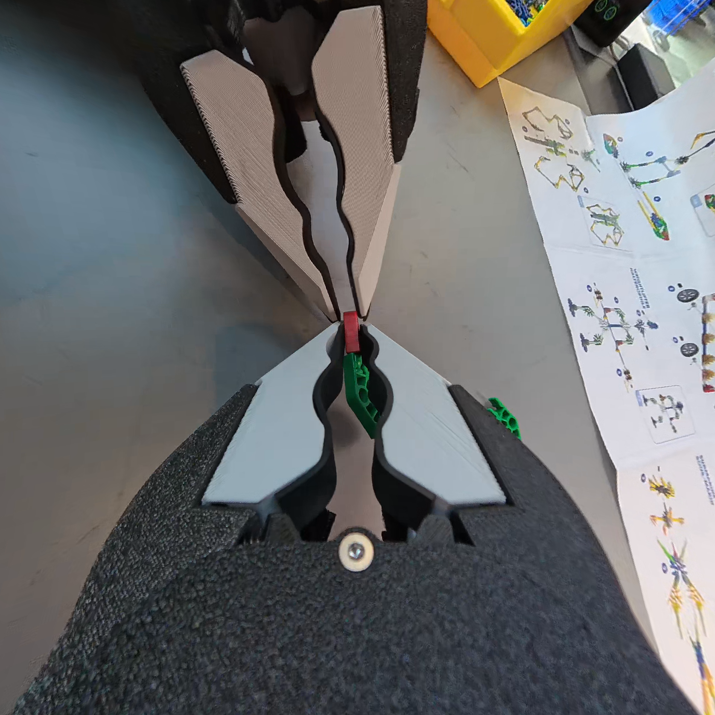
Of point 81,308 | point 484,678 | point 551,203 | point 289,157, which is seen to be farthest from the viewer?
point 551,203

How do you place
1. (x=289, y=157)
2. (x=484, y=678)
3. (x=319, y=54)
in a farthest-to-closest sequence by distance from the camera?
(x=289, y=157) > (x=319, y=54) > (x=484, y=678)

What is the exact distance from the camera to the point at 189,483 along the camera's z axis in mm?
67

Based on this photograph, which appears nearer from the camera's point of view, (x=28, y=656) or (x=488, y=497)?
(x=488, y=497)

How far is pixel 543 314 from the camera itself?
0.243 metres

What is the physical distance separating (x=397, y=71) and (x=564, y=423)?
0.232 meters

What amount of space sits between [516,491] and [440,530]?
21 millimetres

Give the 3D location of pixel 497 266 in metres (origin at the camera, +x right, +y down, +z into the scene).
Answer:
(0.108, -0.070, 0.235)

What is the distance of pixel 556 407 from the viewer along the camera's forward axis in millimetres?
222

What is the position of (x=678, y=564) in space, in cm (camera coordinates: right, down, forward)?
(24.2, 15.6, 22.9)

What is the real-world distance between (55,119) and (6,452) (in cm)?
14.9

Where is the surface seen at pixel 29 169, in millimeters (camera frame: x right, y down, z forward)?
(-143, -82, 132)

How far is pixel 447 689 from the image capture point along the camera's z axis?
3.8 centimetres

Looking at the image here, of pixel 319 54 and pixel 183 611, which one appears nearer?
pixel 183 611

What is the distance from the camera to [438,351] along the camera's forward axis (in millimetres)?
193

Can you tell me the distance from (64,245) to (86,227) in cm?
1.2

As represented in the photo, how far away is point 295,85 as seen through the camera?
0.411 ft

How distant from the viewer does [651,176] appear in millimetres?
344

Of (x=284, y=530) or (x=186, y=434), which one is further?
(x=186, y=434)

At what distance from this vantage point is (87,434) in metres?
0.117

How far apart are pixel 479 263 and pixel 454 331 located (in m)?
0.065

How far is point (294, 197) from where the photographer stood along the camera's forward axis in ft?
0.398
